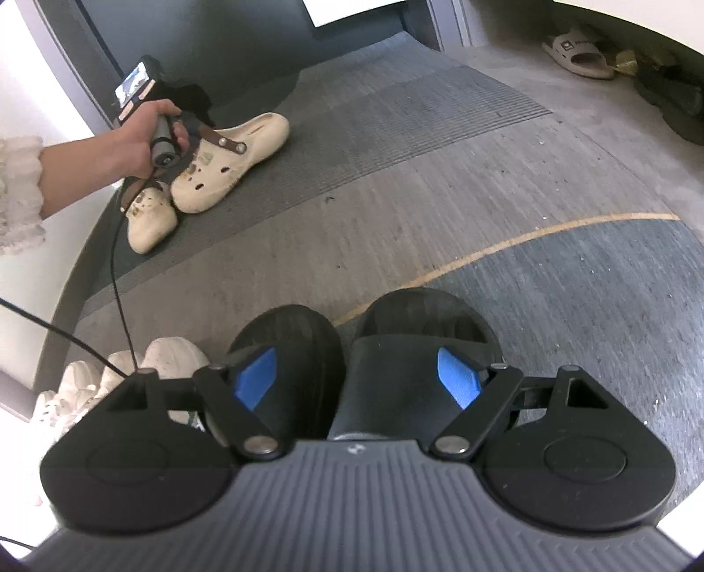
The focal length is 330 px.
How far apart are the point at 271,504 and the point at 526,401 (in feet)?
0.24

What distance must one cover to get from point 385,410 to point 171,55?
1.07 metres

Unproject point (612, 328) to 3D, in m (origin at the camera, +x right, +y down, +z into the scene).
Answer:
(0.207, 0.042, 0.206)

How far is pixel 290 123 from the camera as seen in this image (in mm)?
654

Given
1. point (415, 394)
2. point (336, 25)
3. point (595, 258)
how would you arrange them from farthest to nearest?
point (336, 25) > point (595, 258) > point (415, 394)

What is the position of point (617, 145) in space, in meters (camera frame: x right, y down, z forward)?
(0.359, -0.183, 0.322)

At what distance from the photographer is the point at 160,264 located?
0.50 m

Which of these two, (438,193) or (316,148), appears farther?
(316,148)

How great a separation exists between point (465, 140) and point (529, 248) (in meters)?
0.21

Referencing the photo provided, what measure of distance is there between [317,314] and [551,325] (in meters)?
0.20

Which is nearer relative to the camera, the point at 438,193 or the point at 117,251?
the point at 438,193

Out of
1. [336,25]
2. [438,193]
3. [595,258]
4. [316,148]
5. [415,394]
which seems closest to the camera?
[415,394]

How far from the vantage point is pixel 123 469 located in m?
0.04

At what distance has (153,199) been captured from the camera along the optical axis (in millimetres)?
531

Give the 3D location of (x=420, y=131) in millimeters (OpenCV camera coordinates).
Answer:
(95, -225, 466)

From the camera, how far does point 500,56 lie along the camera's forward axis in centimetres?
59.5

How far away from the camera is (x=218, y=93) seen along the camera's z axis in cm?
84.2

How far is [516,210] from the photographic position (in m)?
0.32

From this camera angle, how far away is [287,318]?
0.942 feet

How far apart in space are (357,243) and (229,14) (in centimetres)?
85.6

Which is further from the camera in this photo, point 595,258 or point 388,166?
point 388,166

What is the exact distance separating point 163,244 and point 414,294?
1.630ft

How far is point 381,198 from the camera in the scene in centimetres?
39.5
